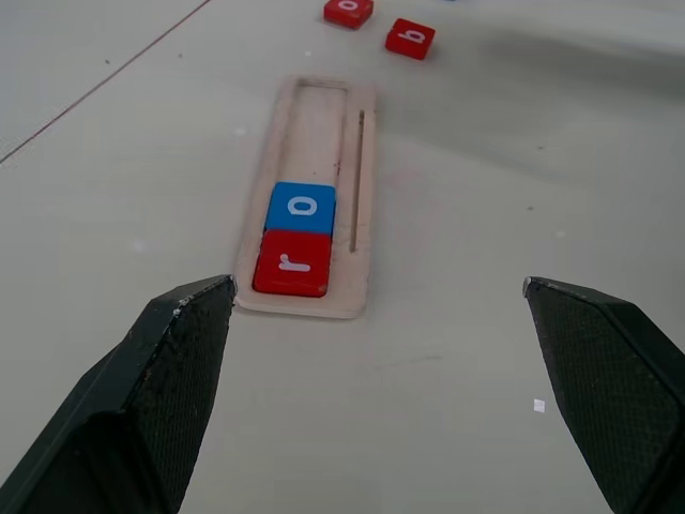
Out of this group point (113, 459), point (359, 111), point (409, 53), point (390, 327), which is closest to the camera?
point (113, 459)

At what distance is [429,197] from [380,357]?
0.303 ft

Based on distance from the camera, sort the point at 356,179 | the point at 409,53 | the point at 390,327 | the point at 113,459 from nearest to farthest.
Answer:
the point at 113,459 → the point at 390,327 → the point at 356,179 → the point at 409,53

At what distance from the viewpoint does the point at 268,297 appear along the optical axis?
0.581 feet

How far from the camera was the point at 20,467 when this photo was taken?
0.052 meters

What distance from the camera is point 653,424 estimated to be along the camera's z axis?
0.062 metres

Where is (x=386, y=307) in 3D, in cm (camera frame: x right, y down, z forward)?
(2.0, 2.0, 18.0)

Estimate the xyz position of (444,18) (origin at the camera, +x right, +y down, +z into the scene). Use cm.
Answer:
(8.2, -19.0, 32.6)

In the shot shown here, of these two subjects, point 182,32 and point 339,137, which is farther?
point 182,32

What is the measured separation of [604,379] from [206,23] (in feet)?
1.052

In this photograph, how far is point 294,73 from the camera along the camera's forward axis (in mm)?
269

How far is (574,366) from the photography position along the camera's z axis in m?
0.082

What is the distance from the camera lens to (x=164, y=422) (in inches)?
2.55

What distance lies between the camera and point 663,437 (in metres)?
0.060

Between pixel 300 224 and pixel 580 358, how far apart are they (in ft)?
0.451

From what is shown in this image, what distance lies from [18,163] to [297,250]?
0.148 metres

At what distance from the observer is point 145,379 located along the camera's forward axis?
0.060 metres

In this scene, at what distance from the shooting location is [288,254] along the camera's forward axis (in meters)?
0.187

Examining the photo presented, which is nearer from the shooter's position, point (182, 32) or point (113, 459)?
point (113, 459)

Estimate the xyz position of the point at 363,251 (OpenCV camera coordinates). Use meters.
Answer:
(0.010, -0.004, 0.194)

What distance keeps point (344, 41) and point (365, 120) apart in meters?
0.088

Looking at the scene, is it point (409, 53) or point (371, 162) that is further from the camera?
point (409, 53)
